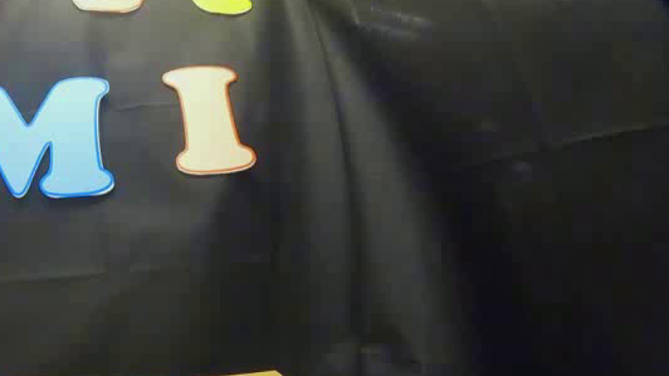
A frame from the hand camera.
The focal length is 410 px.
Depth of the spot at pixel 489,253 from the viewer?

~77.9 centimeters

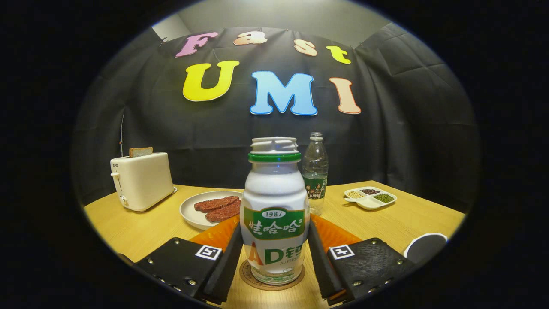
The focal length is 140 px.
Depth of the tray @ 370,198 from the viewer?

~32.2 centimeters

